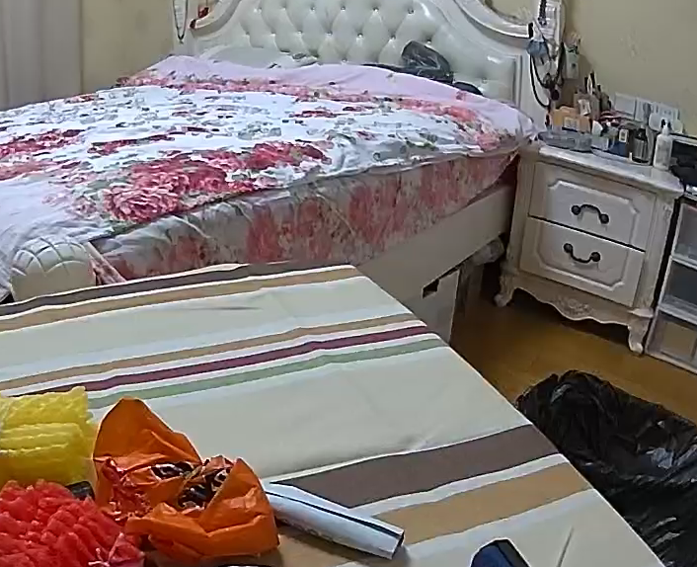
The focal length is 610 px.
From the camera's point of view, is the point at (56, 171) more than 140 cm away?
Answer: no
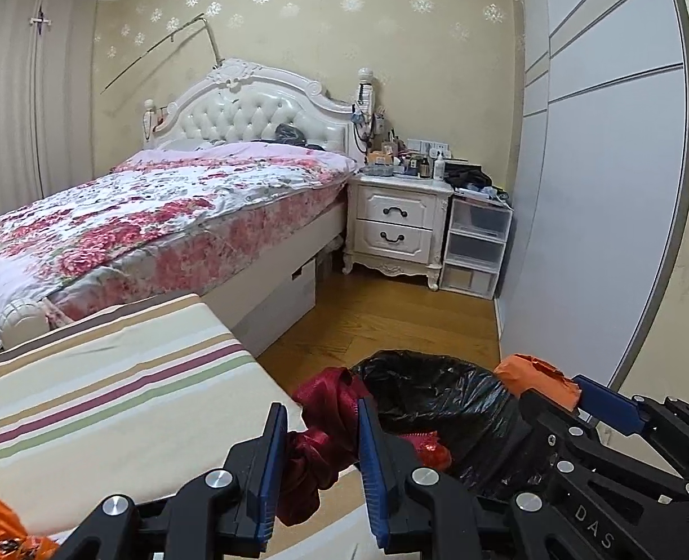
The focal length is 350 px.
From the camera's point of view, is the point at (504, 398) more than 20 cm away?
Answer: yes
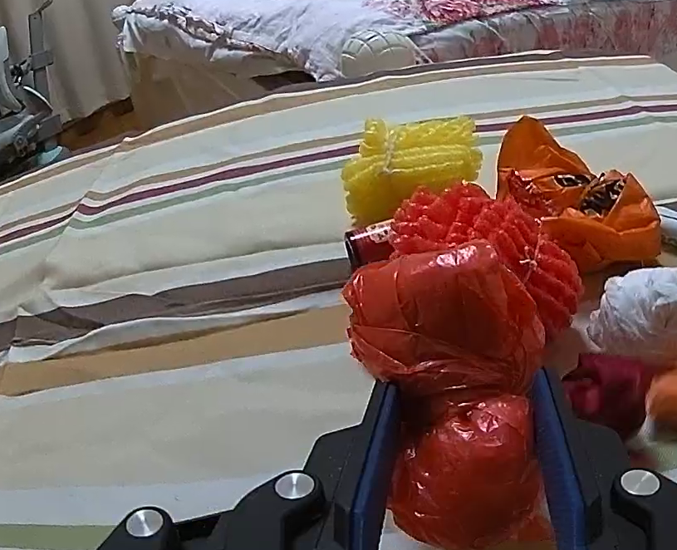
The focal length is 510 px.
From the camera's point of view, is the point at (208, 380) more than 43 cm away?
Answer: no
